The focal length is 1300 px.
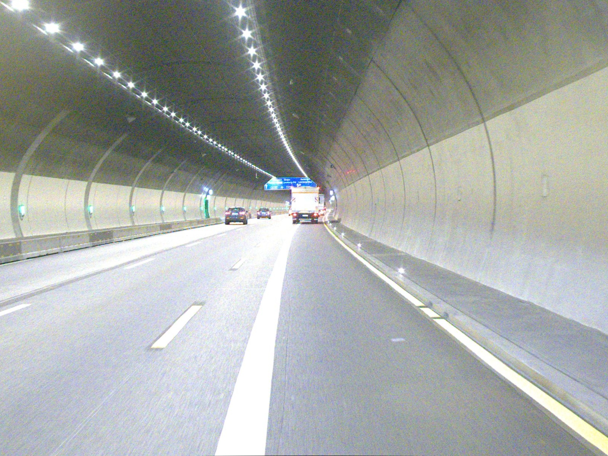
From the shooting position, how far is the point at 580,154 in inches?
687

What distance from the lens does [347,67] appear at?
41.9 m

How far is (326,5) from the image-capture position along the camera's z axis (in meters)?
32.8

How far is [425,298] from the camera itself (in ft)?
70.5

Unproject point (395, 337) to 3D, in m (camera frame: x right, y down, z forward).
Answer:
(1.06, 1.27, 15.21)

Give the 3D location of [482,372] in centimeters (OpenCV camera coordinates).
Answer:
(164, 132, 1201)

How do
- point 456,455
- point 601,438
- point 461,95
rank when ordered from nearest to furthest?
point 456,455
point 601,438
point 461,95

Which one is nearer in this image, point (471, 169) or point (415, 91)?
point (471, 169)

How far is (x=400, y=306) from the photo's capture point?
1969 cm

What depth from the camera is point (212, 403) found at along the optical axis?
33.3ft

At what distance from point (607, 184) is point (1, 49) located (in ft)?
99.0

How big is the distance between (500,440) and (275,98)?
6990 cm

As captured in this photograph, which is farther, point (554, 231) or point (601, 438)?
point (554, 231)

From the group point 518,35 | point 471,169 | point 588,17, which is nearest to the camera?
point 588,17

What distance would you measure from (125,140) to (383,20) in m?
52.6

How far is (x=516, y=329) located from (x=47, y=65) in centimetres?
3591

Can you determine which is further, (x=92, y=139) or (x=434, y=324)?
(x=92, y=139)

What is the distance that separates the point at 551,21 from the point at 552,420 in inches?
338

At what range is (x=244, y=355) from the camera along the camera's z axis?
44.5ft

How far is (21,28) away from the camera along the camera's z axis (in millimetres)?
41165

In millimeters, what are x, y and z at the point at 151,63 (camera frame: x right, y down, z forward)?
(-6882, -7371, 58592)

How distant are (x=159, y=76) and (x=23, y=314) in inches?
1825

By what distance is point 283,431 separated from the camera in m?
8.86
